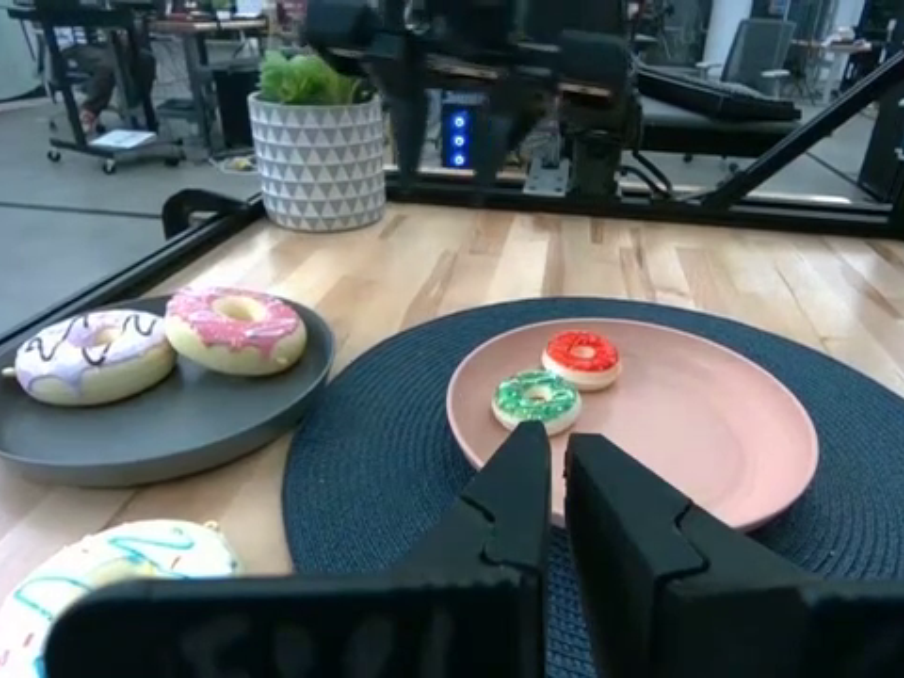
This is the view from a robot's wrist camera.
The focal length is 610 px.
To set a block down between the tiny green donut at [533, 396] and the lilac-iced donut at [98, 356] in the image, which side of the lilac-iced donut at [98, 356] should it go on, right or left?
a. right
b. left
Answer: a
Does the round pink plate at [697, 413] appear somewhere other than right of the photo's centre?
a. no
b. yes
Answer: a
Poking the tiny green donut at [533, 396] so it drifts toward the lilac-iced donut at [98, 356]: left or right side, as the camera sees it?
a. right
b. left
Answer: a
